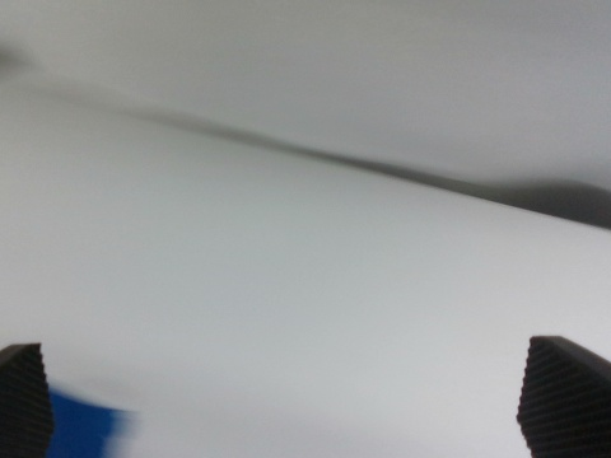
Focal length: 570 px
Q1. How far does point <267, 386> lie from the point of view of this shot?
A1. Approximately 32.3cm.

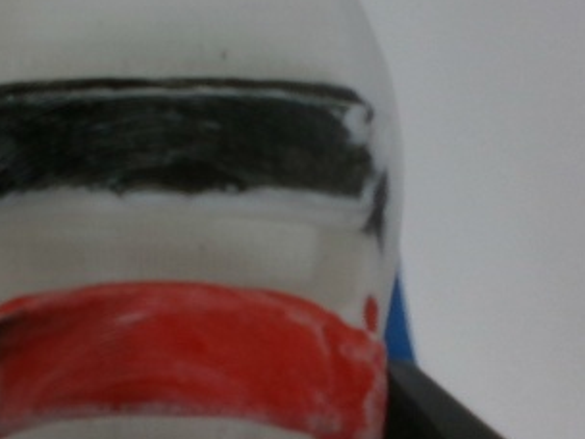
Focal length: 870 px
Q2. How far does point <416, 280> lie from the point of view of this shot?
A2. Approximately 21.5cm.

